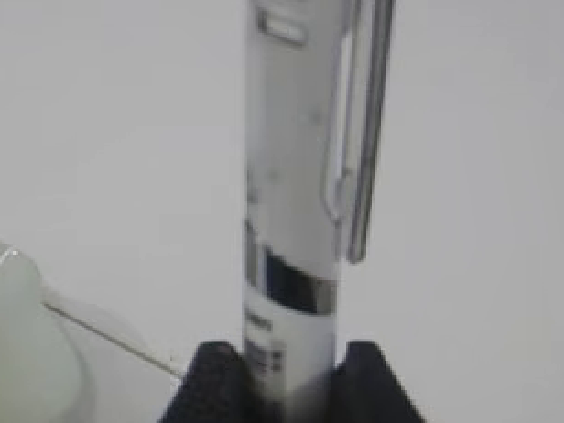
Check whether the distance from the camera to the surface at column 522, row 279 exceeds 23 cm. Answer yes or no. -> Yes.
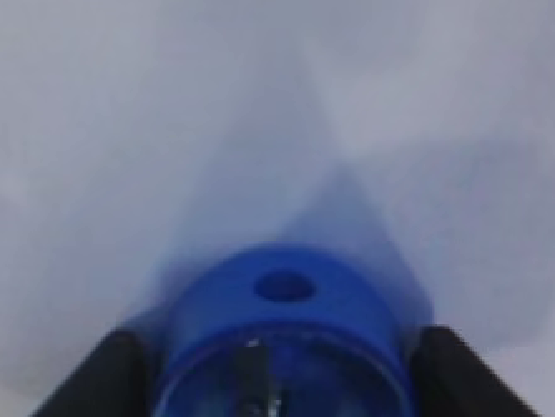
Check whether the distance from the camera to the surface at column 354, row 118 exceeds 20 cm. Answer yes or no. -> No.
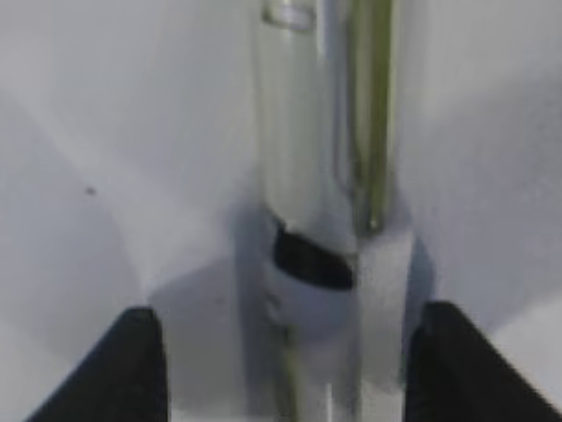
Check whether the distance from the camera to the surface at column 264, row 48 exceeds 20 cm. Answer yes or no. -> No.
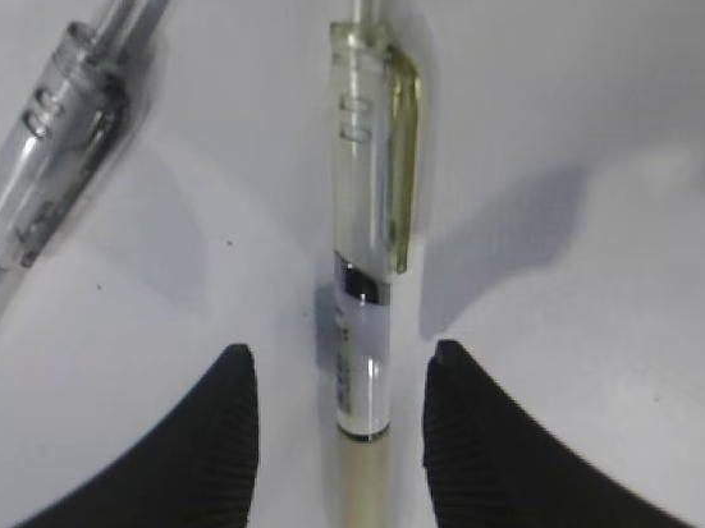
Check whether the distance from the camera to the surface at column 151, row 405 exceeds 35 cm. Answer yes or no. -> No.
